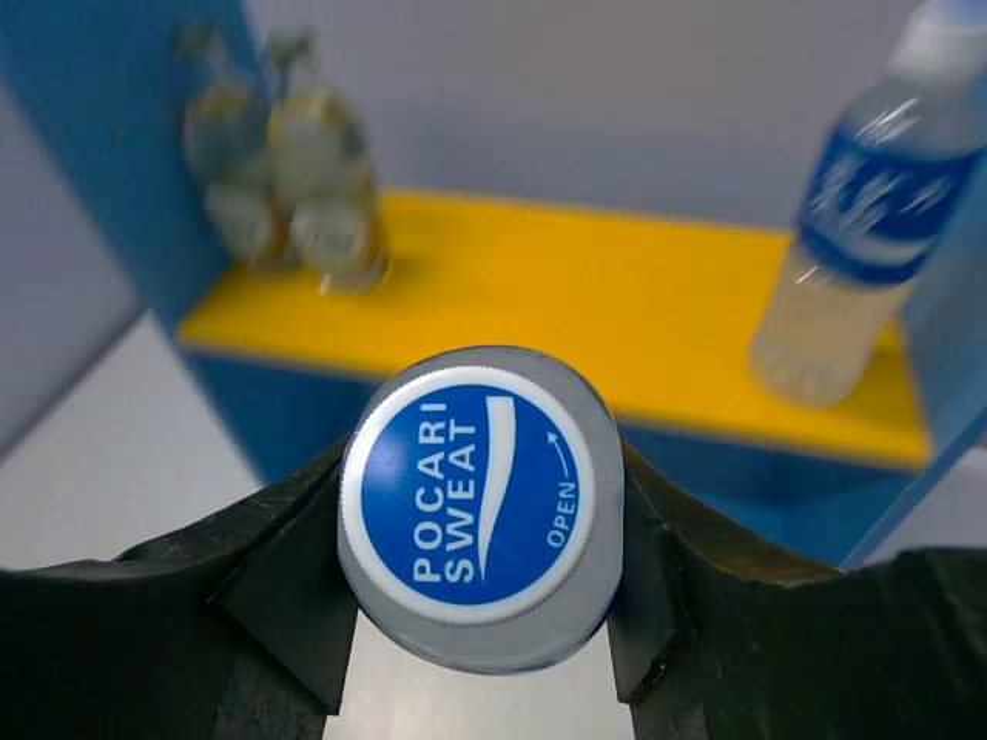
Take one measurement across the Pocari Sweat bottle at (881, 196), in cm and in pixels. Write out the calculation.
Real span ≈ 6.2 cm
Edge pixels: (818, 165), (942, 227)
Span in the image = √((942 - 818)² + (227 - 165)²) = 139 px
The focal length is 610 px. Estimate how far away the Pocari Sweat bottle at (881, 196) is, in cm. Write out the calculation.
Depth = focal length · real span / span in the image = 610 · 6.2 / 139 = 27.2 cm
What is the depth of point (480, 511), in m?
0.10
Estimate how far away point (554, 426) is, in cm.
10.1
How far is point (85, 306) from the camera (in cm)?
77.5
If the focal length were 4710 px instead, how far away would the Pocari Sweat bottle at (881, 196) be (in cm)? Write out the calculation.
Depth = focal length · real span / span in the image = 4710 · 6.2 / 139 = 210.1 cm
